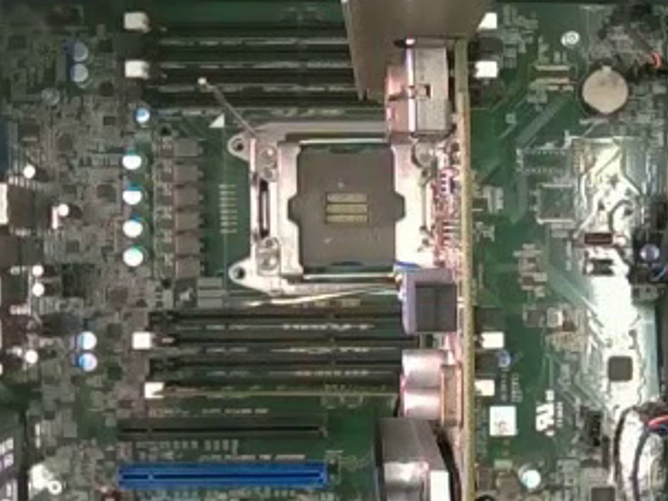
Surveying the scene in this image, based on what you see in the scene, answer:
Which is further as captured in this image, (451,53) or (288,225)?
(288,225)

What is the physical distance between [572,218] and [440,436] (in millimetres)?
254

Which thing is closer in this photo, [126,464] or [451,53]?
[451,53]

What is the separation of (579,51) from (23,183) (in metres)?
0.251

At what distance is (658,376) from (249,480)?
7.38 inches

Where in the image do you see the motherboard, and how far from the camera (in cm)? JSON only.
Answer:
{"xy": [557, 234], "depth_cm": 38.0}

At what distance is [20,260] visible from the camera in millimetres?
382

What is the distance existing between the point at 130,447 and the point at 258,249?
0.104m

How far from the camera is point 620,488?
0.376 m

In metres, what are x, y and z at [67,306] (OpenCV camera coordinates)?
(-0.116, 0.025, 0.384)

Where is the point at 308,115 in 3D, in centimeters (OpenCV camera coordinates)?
(-1.0, -5.9, 38.2)

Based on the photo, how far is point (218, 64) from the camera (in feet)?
1.257

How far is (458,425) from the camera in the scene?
14.2 centimetres

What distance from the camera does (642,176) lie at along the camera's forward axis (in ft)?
1.245

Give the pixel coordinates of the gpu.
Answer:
(440,346)

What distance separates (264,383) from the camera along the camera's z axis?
38.1 centimetres

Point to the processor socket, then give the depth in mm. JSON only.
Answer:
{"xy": [328, 207], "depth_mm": 380}

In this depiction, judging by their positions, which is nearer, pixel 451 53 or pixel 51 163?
pixel 451 53

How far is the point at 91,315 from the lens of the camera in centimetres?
38.4

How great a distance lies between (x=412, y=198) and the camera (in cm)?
37.6
